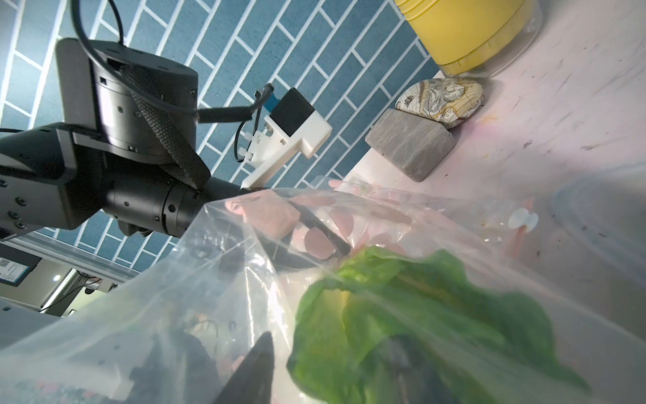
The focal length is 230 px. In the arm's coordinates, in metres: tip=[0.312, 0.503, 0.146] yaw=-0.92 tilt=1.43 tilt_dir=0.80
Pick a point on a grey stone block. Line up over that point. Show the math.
Grey stone block: pixel (408, 143)
Spot straight below the gripper: below the image
Error right in the image ~ 0.056 m
Error up in the image ~ 0.244 m
Image right, in the arm's axes = (cos(yaw), sin(yaw)) = (cos(-0.92), sin(-0.92)) = (0.606, -0.796)
Image up, in the arm's axes = (-sin(yaw), cos(yaw)) = (0.796, 0.606)
Move = error right * image right + error up * image up = 0.056 * (0.606, -0.796) + 0.244 * (0.796, 0.606) = (0.228, 0.103) m
New position = tip + move = (0.312, 0.503) + (0.228, 0.103) = (0.540, 0.606) m
Distance to move = sqrt(0.228**2 + 0.103**2) = 0.250 m
Lined up already (within 0.02 m)? 0.250 >= 0.02, so no
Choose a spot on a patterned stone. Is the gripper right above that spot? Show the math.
Patterned stone: pixel (440, 101)
Spot straight below the gripper: below the image
Error right in the image ~ 0.113 m
Error up in the image ~ 0.264 m
Image right, in the arm's axes = (cos(yaw), sin(yaw)) = (cos(-0.92), sin(-0.92)) = (0.606, -0.796)
Image up, in the arm's axes = (-sin(yaw), cos(yaw)) = (0.796, 0.606)
Move = error right * image right + error up * image up = 0.113 * (0.606, -0.796) + 0.264 * (0.796, 0.606) = (0.279, 0.070) m
New position = tip + move = (0.312, 0.503) + (0.279, 0.070) = (0.591, 0.573) m
Distance to move = sqrt(0.279**2 + 0.070**2) = 0.288 m
Lined up (within 0.02 m)? 0.288 >= 0.02, so no
